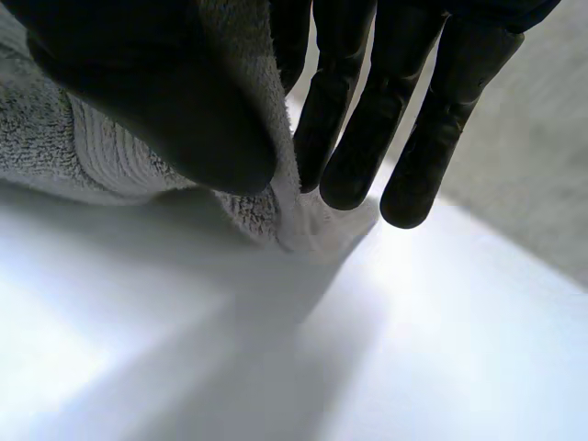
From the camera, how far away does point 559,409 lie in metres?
0.30

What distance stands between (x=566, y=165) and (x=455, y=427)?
17.93 inches

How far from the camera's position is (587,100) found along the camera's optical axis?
49.7 centimetres

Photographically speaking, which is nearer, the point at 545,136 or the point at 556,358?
the point at 556,358

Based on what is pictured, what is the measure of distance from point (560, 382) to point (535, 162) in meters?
0.34

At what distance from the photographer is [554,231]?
1.805ft

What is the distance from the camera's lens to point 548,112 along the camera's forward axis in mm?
522

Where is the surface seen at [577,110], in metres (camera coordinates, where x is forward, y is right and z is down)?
(0.504, 0.403, -0.150)

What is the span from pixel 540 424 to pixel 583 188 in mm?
390

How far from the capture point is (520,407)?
28.4 cm

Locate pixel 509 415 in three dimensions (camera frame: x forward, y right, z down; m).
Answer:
(0.274, 0.167, 0.151)

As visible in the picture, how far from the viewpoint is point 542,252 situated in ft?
1.85

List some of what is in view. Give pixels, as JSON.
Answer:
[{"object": "towel", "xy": [91, 148]}]

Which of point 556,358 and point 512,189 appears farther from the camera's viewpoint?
point 512,189

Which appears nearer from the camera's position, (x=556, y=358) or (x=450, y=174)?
(x=556, y=358)

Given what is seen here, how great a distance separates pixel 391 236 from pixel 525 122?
0.32m

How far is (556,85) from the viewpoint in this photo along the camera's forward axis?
0.51 metres

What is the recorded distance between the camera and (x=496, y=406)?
0.904ft
